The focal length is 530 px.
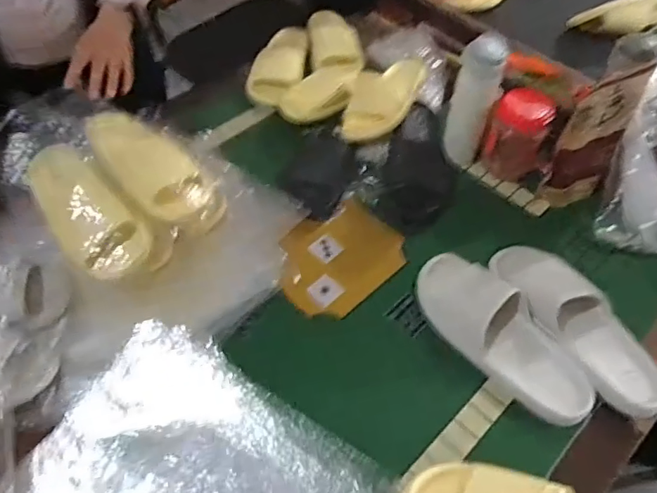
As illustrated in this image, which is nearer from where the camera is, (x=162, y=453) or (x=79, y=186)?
(x=162, y=453)

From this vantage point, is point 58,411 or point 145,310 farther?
point 145,310

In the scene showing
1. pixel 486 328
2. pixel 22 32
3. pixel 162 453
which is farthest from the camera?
pixel 22 32

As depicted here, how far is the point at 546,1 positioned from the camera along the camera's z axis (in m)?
1.195

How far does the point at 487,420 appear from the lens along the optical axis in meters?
0.676

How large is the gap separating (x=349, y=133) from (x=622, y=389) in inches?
23.08

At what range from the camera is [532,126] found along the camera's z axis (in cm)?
88.0

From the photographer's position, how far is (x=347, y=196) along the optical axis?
91.4cm

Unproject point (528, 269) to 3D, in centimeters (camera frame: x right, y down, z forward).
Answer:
(29.6, 3.4, 77.9)

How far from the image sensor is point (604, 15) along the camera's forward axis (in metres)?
1.005

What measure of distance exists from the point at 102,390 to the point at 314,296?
0.305 meters

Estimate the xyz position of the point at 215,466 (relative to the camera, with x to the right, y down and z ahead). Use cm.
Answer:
(-13.1, 25.6, 61.4)

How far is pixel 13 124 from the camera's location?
84.3 centimetres

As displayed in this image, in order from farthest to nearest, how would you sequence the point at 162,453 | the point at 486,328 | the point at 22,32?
the point at 22,32 → the point at 486,328 → the point at 162,453

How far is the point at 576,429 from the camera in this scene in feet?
2.247

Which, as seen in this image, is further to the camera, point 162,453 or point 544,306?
point 544,306

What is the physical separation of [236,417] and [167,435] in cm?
8.6

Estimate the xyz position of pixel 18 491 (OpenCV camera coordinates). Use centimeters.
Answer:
(-34.1, 26.9, 58.0)

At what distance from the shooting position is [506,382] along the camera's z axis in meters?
0.702

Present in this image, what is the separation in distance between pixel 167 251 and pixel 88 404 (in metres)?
0.232

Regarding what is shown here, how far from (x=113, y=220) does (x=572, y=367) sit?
0.646 metres

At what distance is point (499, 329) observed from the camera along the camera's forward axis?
2.355ft

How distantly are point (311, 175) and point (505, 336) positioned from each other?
0.447 m
